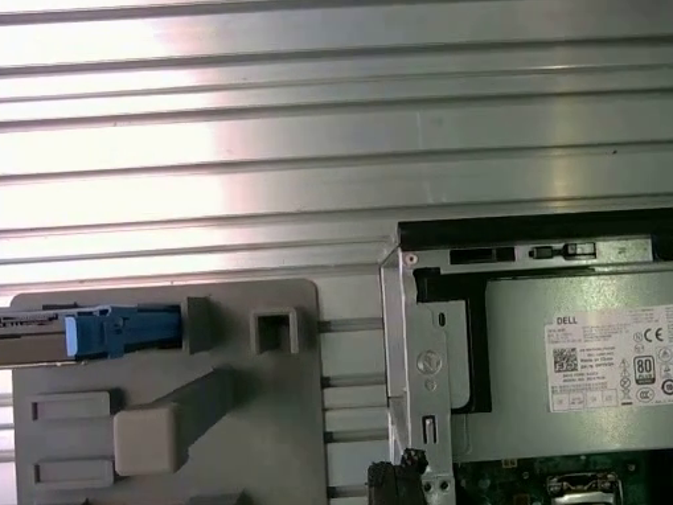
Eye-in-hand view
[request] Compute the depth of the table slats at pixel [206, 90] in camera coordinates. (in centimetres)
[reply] 39.4 cm.
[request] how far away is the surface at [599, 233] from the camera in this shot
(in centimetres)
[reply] 20.8 cm.
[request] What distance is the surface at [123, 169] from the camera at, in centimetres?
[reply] 39.2 cm.
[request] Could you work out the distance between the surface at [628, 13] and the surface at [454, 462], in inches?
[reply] 14.1 in.
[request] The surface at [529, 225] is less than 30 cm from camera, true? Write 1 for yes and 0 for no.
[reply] 1
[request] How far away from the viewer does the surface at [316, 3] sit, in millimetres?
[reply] 394 mm.
